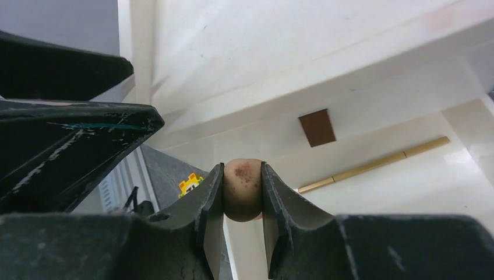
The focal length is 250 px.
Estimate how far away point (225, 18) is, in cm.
20.3
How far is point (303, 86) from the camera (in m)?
0.143
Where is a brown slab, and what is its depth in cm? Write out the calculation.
Location: (316, 122)
Opposite edges: (304, 132), (331, 124)
Span in the image = sqrt((331 - 304)^2 + (132 - 124)^2) = 28 px
True span: about 1.9 cm
Depth = focal length * true span / span in the image = 250 * 1.9 / 28 = 17.0 cm
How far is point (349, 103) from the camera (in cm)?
16.3
